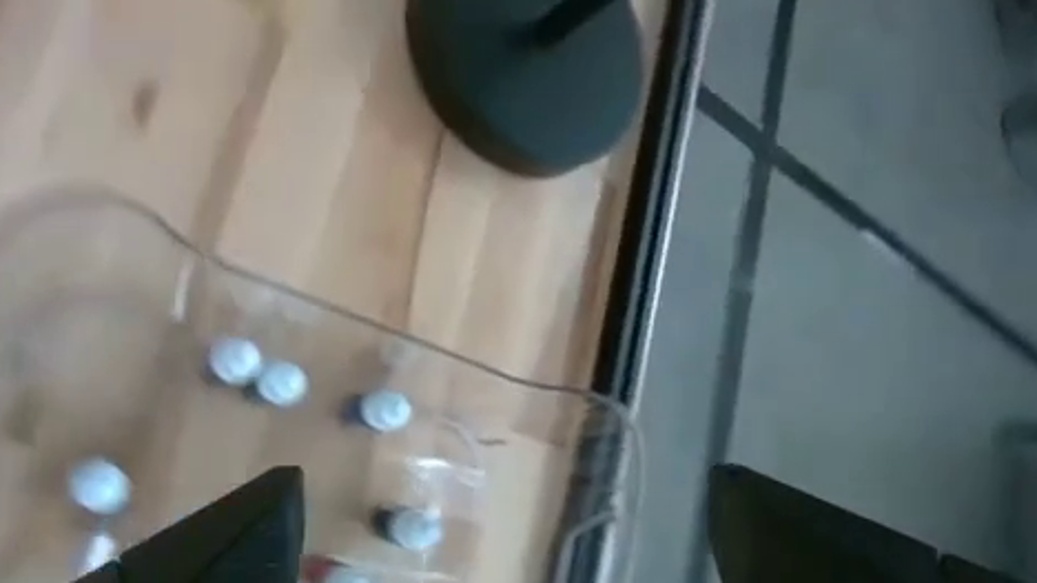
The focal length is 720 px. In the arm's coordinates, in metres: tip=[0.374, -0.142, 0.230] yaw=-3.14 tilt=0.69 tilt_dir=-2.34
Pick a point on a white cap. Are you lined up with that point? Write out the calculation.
White cap: pixel (100, 486)
Going straight down, the gripper lands at: (201, 476)
Gap right in the image ≈ -0.043 m
Gap up in the image ≈ -0.003 m
Image right, in the arm's axes = (cos(yaw), sin(yaw)) = (cos(-3.14), sin(-3.14)) = (-1.000, -0.002)
Image up, in the arm's axes = (-sin(yaw), cos(yaw)) = (0.002, -1.000)
Move = gap right · image right + gap up · image up = -0.043 · (-1.000, -0.002) + (-0.003) · (0.002, -1.000) = (0.043, 0.003) m
New position = tip + move = (0.374, -0.142) + (0.043, 0.003) = (0.417, -0.139) m
Length of the move = √(0.043² + 0.003²) = 0.043 m
Lined up (within 0.02 m)? 0.043 ≥ 0.02, so no
